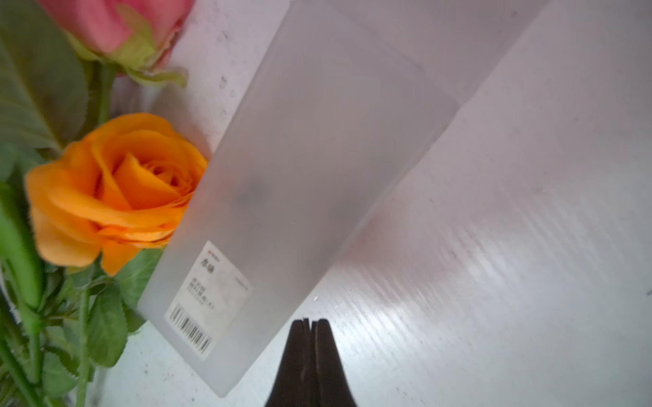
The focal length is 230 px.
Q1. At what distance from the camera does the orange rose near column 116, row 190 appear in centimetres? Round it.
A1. 9 cm

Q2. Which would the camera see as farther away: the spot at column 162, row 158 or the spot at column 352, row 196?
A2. the spot at column 162, row 158

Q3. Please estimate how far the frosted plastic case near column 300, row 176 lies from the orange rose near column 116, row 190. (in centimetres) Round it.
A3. 8 cm

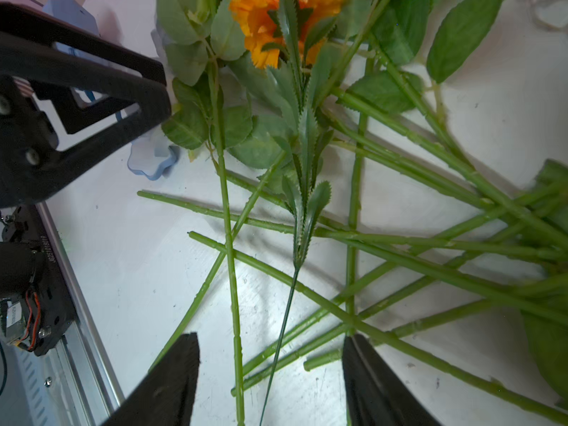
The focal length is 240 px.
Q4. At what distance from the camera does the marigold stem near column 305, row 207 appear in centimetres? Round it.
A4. 15 cm

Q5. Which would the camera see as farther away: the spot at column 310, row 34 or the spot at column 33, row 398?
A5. the spot at column 33, row 398

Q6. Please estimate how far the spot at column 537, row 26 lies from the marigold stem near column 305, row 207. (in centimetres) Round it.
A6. 18 cm

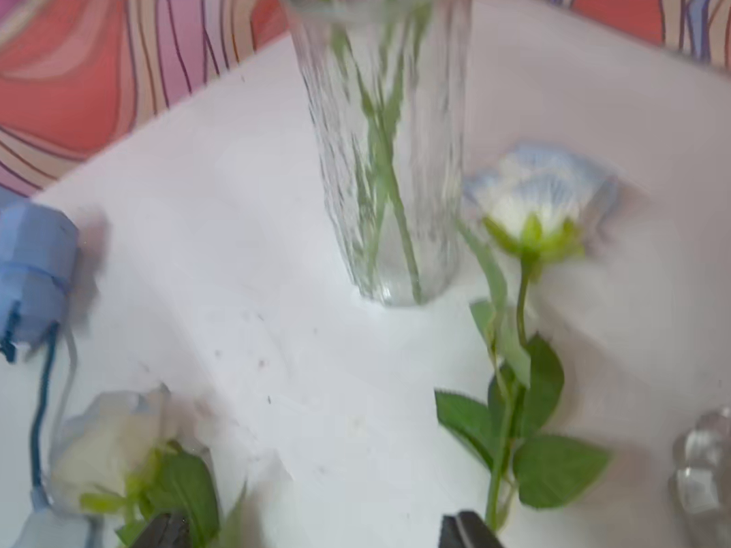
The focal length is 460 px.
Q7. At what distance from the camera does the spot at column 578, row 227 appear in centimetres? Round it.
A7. 28 cm

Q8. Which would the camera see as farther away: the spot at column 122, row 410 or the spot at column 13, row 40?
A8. the spot at column 13, row 40

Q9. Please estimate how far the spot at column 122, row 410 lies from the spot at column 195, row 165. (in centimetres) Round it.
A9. 25 cm

